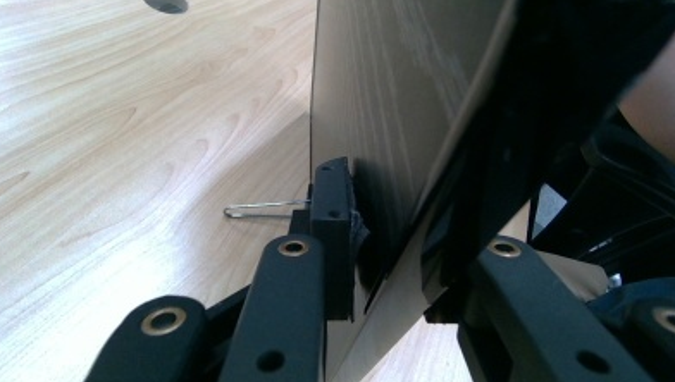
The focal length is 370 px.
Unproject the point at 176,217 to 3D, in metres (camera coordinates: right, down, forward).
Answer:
(-0.124, 0.020, 0.286)

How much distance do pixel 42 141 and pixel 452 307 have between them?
1.045 feet

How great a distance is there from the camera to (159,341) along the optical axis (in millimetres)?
56

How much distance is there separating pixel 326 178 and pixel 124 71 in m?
0.33

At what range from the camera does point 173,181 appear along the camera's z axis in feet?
0.99

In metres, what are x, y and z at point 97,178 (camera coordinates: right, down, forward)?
(-0.180, -0.010, 0.277)

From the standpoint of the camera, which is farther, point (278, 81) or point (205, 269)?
point (278, 81)

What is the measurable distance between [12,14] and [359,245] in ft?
1.35

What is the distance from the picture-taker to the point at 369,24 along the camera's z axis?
0.11 meters

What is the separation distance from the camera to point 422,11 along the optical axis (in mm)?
64

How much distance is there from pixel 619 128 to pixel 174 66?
532mm

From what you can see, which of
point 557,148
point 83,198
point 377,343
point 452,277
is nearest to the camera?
point 557,148

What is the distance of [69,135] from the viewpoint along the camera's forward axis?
0.29 metres

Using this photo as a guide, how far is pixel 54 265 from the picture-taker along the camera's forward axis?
0.23 m

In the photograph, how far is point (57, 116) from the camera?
11.49 inches

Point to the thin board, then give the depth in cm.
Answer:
(386, 109), 8.4 cm

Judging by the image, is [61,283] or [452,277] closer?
[452,277]

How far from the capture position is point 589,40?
0.04 m
